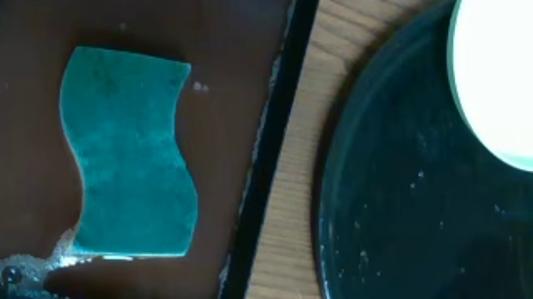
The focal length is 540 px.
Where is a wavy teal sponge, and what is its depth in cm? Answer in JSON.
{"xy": [122, 87], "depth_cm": 31.4}
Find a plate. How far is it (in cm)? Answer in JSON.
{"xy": [432, 215], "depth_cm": 39.9}
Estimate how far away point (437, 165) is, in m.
0.40
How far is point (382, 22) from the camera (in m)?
0.40
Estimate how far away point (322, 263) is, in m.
0.36
